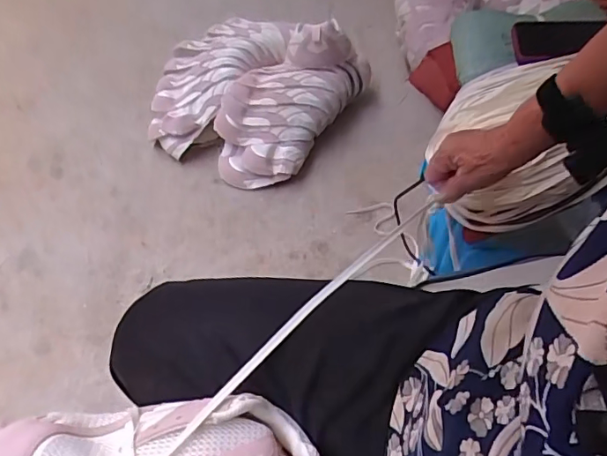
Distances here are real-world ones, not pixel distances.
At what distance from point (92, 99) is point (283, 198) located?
1.756 feet

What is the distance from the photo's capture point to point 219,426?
36.3cm

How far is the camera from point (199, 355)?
1.353ft

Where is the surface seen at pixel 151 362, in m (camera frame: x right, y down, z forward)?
(-0.124, 0.111, 0.423)

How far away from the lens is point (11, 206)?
3.433 ft

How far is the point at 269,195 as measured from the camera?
104.5cm

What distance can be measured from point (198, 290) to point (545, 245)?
22.19 inches

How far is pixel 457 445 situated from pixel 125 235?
0.828 metres

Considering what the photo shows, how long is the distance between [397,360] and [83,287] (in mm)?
718

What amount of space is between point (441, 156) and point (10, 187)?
0.917 m

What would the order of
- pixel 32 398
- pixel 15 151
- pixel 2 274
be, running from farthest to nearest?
pixel 15 151
pixel 2 274
pixel 32 398

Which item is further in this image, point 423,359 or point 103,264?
point 103,264

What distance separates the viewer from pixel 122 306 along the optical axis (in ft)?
2.950

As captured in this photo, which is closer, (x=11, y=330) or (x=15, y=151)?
(x=11, y=330)

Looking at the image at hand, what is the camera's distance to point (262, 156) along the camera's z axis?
1037mm

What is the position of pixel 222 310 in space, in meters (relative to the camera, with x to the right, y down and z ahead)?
(-0.069, 0.070, 0.442)

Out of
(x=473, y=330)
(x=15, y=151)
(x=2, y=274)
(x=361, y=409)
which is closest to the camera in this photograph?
(x=473, y=330)

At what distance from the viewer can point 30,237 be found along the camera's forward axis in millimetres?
1000

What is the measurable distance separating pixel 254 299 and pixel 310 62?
2.470 feet

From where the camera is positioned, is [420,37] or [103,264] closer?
[103,264]

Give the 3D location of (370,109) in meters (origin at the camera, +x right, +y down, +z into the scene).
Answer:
(0.158, -0.278, 1.214)

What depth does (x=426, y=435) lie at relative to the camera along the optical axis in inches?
12.23

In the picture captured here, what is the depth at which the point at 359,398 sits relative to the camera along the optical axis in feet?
1.285
